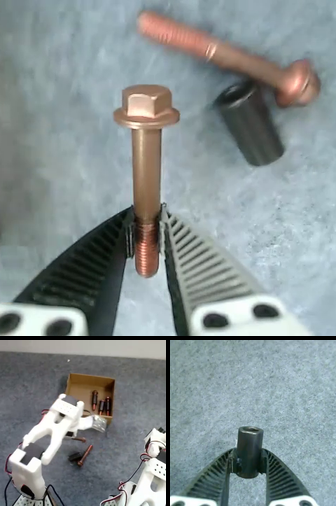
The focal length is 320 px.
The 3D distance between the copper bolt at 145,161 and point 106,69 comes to 43 millimeters.
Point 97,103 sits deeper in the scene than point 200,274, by 37 millimeters.
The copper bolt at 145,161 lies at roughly 108 millimeters from the camera.
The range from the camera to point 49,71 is 120 millimeters.
